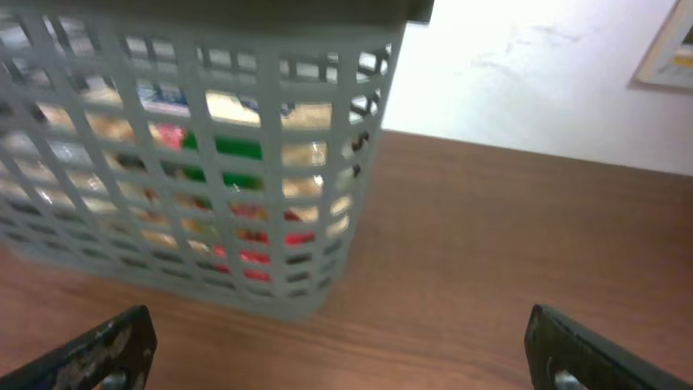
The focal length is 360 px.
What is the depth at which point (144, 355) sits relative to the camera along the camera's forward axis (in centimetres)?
8.8

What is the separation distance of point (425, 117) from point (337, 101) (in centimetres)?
46.4

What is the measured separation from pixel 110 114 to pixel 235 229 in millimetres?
96

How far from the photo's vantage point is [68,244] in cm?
29.3

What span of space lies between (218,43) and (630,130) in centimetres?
66.5

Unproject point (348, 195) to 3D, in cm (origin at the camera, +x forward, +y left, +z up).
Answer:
(23.4, -0.1, 0.0)

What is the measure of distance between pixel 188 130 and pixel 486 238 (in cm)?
36.2

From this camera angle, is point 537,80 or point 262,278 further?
point 537,80

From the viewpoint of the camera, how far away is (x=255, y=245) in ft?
0.776

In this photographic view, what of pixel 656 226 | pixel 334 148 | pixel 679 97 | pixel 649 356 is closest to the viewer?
pixel 334 148

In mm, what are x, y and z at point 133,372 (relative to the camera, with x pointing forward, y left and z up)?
(84, 51, -43)

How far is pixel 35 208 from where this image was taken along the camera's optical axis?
265 millimetres

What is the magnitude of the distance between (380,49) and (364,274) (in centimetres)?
25.0

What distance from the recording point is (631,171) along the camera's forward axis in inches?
23.41

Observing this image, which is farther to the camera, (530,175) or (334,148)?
(530,175)

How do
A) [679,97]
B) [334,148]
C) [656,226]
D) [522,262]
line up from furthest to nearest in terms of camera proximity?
1. [679,97]
2. [656,226]
3. [522,262]
4. [334,148]

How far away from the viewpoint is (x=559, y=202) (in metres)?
0.504

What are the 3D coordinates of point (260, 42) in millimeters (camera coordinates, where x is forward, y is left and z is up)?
(143, 35, 61)

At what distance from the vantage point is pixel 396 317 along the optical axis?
13.02 inches

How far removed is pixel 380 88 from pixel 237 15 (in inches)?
3.06

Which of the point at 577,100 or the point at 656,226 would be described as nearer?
the point at 656,226

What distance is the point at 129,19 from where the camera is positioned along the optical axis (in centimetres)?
13.8

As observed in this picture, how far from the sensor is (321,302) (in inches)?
12.82
